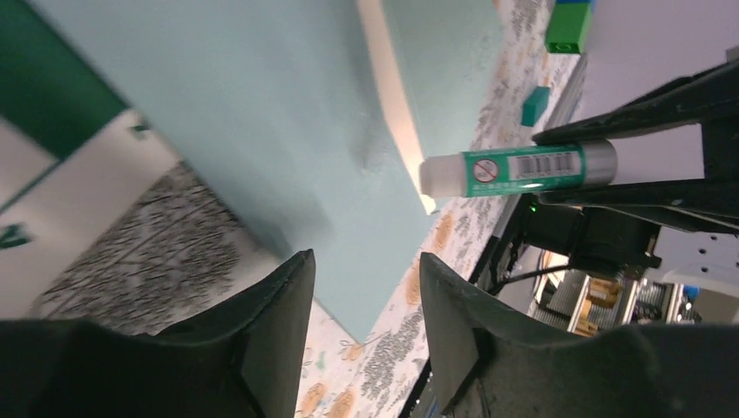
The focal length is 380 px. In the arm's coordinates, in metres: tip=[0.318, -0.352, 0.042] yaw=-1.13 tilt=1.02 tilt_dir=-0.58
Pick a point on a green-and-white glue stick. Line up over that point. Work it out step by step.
Green-and-white glue stick: at (532, 169)
Spot straight below the gripper: (313, 240)
Gap right in the picture ≈ 0.048 m
Gap up in the picture ≈ 0.034 m
Picture right, in the arm's axes = (cos(yaw), sin(yaw)) = (cos(-1.13), sin(-1.13)) = (0.427, -0.904)
Picture up, in the arm's axes = (-sin(yaw), cos(yaw)) = (0.904, 0.427)
Move = gap right × picture right + gap up × picture up = 0.048 × (0.427, -0.904) + 0.034 × (0.904, 0.427) = (0.051, -0.029) m
New position = tip + move = (0.318, -0.352) + (0.051, -0.029) = (0.369, -0.381) m
Length of the move = √(0.051² + (-0.029)²) = 0.059 m
Lined up already (within 0.02 m)? 0.059 ≥ 0.02, so no
